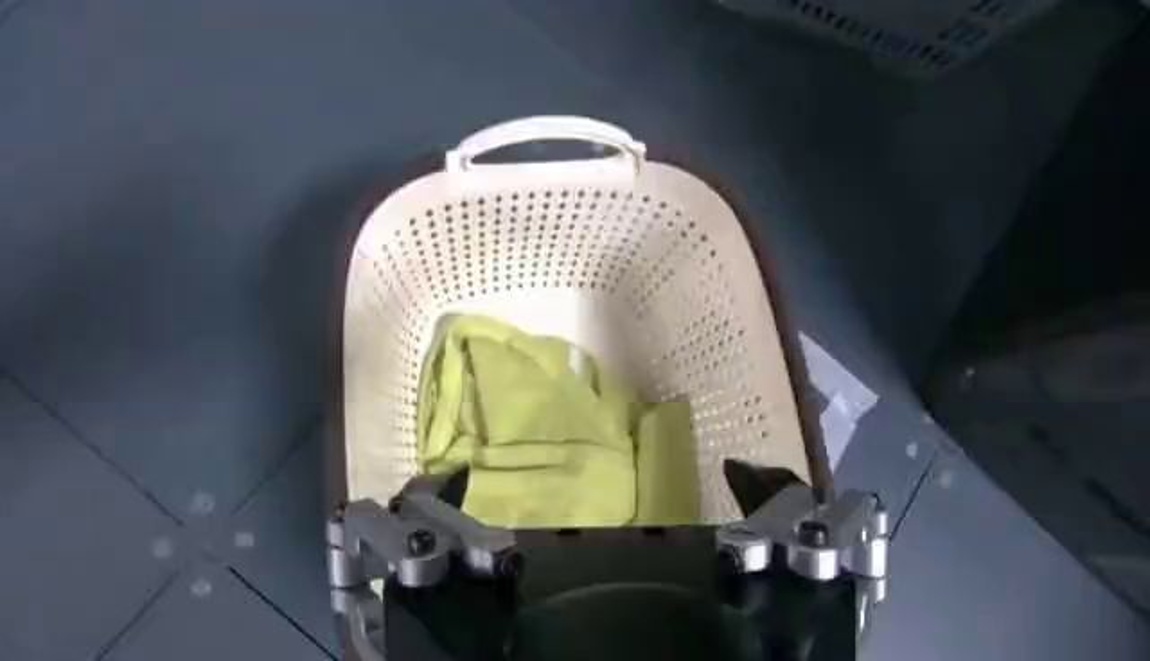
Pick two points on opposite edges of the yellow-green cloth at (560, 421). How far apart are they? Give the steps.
Real size ≈ 25.3 cm
Edges: (417, 421), (689, 421)
Size in the image = 689 - 417 = 272 px
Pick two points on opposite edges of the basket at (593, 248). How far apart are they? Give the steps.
Real size ≈ 29.5 cm
Edges: (343, 301), (785, 328)
Size in the image = √((785 - 343)² + (328 - 301)²) = 443 px
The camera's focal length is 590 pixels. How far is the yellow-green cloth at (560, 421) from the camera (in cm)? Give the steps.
Depth = focal length × real size / size in the image = 590 × 25.3 / 272 = 54.9 cm
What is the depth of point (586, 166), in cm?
43.8
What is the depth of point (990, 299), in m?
0.676
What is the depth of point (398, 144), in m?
0.665
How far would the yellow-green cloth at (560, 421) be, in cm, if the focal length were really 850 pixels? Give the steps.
Depth = focal length × real size / size in the image = 850 × 25.3 / 272 = 79.1 cm
